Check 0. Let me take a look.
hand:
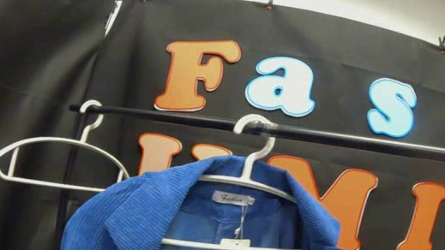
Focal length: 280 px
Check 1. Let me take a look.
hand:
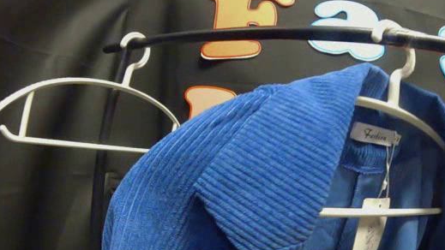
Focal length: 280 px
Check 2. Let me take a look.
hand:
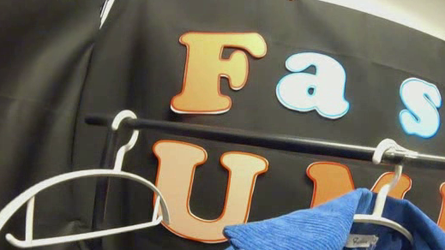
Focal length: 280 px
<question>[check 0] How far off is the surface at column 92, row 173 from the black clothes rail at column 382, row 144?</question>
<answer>Approximately 94.0 centimetres</answer>
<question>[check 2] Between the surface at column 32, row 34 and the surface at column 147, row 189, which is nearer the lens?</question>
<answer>The surface at column 32, row 34</answer>
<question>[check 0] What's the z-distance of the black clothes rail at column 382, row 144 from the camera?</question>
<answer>Approximately 27.1 centimetres</answer>
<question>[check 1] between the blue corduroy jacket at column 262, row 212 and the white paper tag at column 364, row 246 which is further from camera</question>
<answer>The white paper tag</answer>
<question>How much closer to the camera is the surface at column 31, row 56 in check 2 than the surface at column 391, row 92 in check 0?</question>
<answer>22.7 centimetres</answer>
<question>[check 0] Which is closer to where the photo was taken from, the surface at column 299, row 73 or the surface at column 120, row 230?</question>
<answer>The surface at column 120, row 230</answer>
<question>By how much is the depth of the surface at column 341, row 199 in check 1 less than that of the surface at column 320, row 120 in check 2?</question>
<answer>53.5 centimetres</answer>
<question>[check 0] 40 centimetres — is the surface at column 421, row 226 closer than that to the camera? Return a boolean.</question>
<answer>False</answer>
